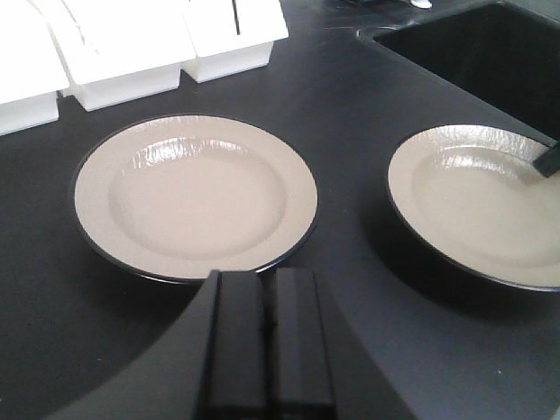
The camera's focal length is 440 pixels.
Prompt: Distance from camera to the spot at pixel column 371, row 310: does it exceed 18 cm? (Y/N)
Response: Y

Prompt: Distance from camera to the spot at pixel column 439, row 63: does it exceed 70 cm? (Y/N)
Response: Y

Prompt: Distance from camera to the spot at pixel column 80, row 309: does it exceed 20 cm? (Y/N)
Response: Y

